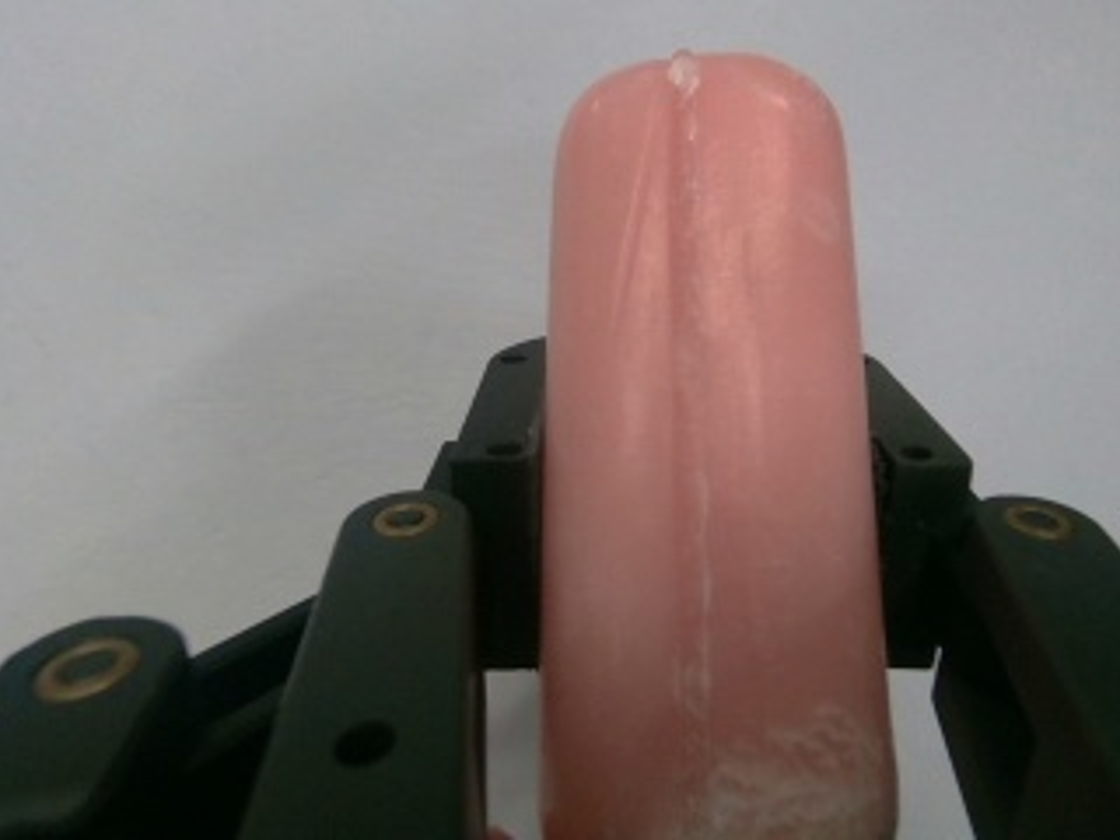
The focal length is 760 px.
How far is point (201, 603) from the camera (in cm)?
12.8
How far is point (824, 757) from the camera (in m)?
0.067
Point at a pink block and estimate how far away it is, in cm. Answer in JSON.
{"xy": [715, 670], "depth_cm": 6.8}
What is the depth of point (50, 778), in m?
0.048
